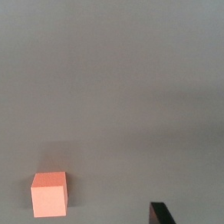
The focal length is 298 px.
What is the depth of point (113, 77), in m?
0.554
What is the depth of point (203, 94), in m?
0.562
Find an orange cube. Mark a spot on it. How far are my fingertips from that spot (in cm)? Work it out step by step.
Where the fingertips would meet: at (64, 207), depth ≈ 16.4 cm
Orange cube: at (50, 194), depth ≈ 54.6 cm
Ahead = object depth - fingertip depth = 54.6 - 16.4 = 38.2 cm
Right of the fingertips ≈ -5.1 cm
Down from the fingertips ≈ 11.5 cm
Total distance = √(ahead² + right² + down²) = √(38.2² + (-5.1)² + 11.5²) = 40.2 cm
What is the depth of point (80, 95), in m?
0.561
